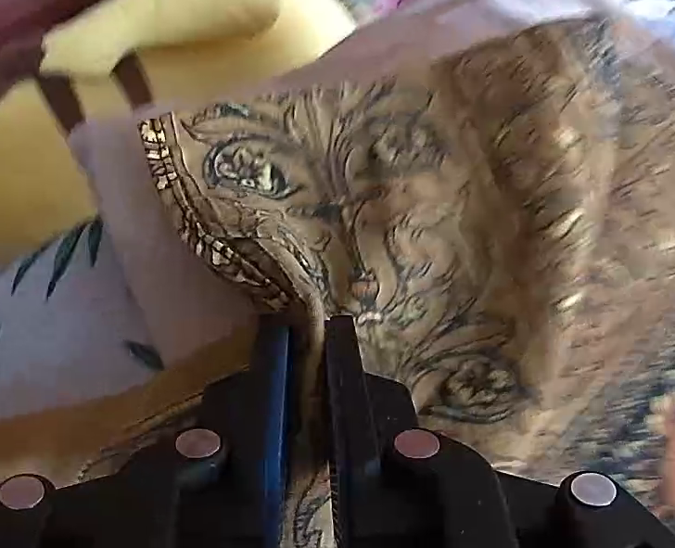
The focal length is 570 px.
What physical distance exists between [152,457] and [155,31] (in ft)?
1.245

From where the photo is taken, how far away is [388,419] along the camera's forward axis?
3.60 inches

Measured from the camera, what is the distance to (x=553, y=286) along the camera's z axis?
0.538 feet

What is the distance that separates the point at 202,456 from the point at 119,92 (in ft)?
1.243

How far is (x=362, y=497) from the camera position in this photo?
0.075 meters

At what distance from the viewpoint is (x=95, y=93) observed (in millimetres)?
381

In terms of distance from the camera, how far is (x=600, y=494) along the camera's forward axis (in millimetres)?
72

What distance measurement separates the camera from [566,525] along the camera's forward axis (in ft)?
0.223

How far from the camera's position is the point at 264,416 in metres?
0.090

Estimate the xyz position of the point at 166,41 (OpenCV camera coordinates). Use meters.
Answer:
(-0.127, -0.169, 0.388)

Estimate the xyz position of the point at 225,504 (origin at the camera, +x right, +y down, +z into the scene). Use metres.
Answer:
(-0.015, 0.032, 0.074)

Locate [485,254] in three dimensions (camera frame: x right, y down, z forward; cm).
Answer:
(4.4, -0.5, 17.0)

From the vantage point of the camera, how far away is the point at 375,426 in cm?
8.9

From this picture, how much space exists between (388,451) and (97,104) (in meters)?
0.378

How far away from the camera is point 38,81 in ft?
1.189
